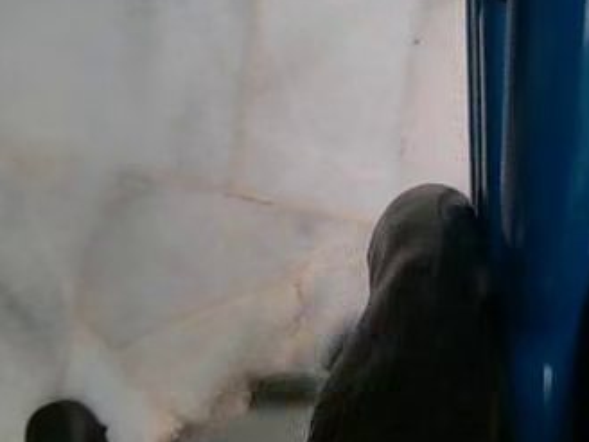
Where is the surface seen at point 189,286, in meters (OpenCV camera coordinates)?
(-0.086, 0.055, 0.626)

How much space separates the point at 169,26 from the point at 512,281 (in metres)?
0.628

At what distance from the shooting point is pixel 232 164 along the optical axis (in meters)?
0.630

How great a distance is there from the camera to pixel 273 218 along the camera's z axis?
619 mm

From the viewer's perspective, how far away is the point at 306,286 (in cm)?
60.9

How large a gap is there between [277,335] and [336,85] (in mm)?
215

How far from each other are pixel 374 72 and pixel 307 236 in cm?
14.9

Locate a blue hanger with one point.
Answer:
[545,85]

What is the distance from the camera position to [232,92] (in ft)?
2.086

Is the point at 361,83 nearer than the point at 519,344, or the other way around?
the point at 519,344

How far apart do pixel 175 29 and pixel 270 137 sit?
12.6 centimetres

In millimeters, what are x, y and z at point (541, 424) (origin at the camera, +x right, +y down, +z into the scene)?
(21, 17, 59)

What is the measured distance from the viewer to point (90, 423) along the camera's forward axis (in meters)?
0.629

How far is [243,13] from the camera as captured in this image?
25.21 inches

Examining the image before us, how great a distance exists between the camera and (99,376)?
24.97 inches

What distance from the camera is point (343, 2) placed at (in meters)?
0.627

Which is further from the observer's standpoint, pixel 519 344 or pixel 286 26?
pixel 286 26
